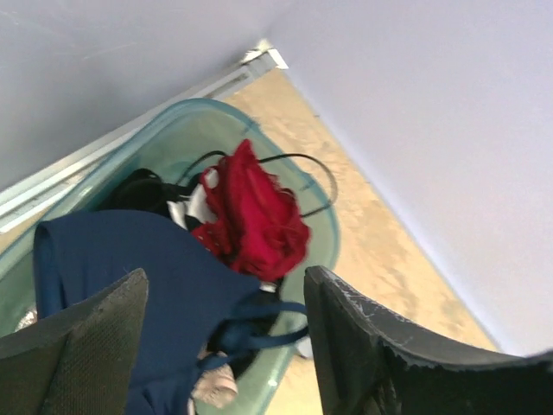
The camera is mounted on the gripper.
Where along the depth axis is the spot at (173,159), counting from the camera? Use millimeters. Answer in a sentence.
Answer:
Along the camera's viewing axis, the spot at (173,159) is 397mm out.
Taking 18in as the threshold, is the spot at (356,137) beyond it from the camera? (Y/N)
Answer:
Y
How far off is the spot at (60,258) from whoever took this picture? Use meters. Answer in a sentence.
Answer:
Relative to the camera, the spot at (60,258) sits at a depth of 0.252m.
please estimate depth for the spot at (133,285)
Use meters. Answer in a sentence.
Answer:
From the lens, the spot at (133,285) is about 0.125m away.
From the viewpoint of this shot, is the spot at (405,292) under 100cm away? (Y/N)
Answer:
Y
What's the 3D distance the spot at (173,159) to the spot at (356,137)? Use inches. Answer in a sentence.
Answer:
Measured in 3D, the distance from the spot at (173,159) to the spot at (356,137) is 13.5in.
